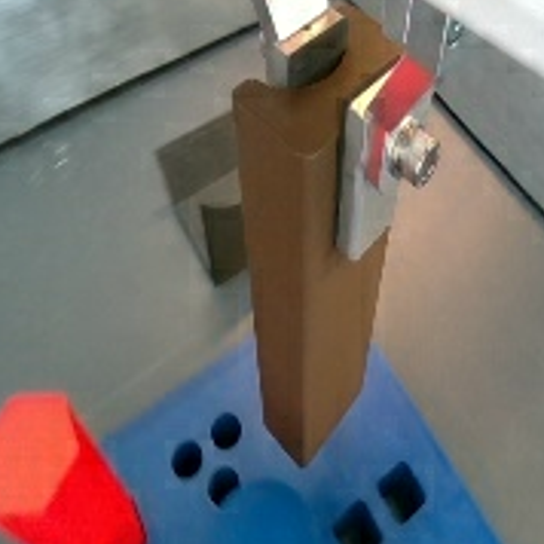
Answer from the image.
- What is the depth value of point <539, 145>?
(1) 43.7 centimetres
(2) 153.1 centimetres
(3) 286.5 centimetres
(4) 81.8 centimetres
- (1) 43.7 centimetres
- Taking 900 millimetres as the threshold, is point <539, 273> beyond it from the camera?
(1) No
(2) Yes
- (1) No
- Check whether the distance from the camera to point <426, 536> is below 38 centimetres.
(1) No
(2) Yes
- (2) Yes
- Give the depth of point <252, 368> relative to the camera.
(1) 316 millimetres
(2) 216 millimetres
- (1) 316 millimetres
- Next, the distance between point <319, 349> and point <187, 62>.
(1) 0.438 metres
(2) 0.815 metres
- (1) 0.438 metres
